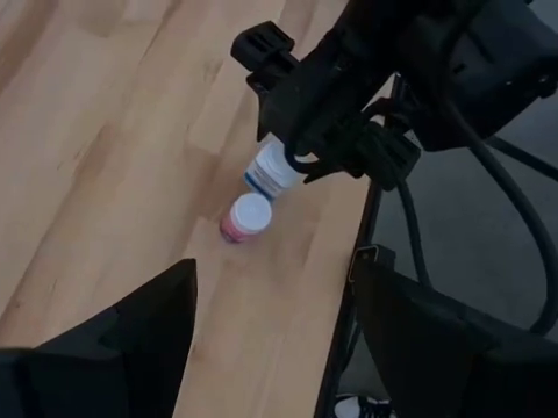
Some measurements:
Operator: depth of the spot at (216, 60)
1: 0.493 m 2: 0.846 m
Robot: 1
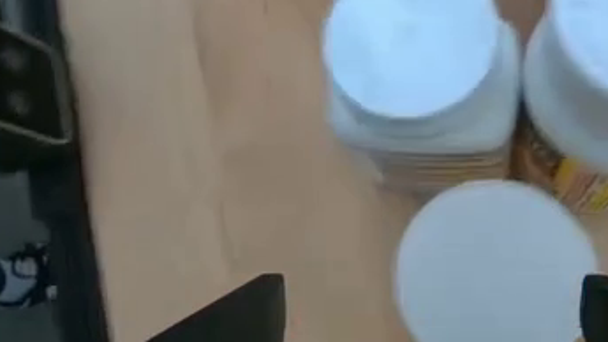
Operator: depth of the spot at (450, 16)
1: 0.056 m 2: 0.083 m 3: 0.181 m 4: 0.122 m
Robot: 4
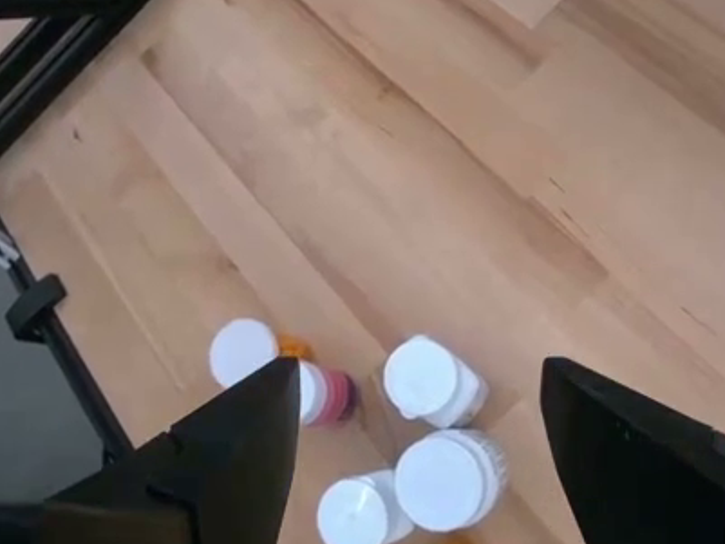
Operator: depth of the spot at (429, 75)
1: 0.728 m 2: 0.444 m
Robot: 2
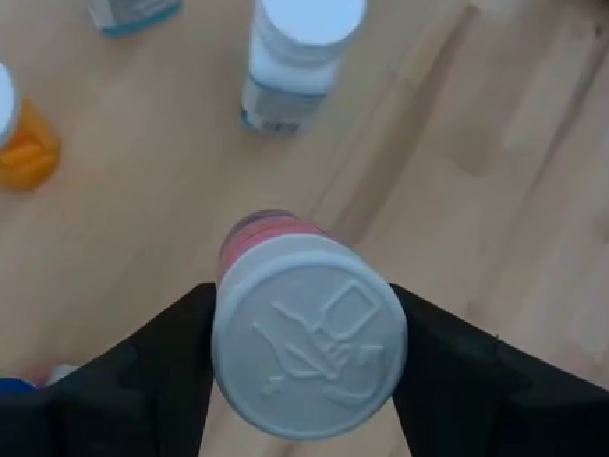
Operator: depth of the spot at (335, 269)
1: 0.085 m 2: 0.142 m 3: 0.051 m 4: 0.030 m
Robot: 1
